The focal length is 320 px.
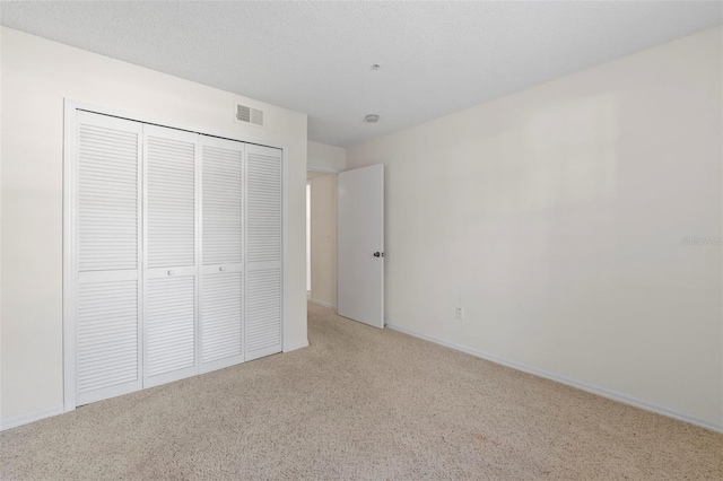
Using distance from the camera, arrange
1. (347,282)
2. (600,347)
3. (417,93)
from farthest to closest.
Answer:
(347,282) → (417,93) → (600,347)

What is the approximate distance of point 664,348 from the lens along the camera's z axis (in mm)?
2174

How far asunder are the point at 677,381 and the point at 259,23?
348 cm

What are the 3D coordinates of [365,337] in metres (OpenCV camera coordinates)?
(0.05, 1.12, 3.77)

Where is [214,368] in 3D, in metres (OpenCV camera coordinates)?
(-1.30, 1.13, 2.85)

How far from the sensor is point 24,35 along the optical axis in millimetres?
2035

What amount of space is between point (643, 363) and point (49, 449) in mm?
3744

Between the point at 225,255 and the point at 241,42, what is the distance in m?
1.70

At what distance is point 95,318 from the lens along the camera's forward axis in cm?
230

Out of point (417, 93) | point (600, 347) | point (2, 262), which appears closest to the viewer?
point (2, 262)

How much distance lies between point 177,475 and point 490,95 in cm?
352

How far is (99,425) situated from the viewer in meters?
2.04

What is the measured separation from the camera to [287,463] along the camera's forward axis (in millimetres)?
1706

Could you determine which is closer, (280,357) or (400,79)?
(400,79)

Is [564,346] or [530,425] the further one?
[564,346]

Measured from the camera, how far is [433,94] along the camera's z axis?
2916mm

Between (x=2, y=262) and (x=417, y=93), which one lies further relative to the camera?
(x=417, y=93)

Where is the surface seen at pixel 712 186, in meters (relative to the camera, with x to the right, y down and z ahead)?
(2.17, -0.33, 2.00)

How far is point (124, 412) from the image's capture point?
217cm

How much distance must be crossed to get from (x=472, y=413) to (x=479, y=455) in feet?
1.39

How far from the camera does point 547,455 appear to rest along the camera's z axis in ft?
5.80

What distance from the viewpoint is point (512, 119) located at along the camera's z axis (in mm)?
2941

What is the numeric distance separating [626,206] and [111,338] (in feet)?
12.6
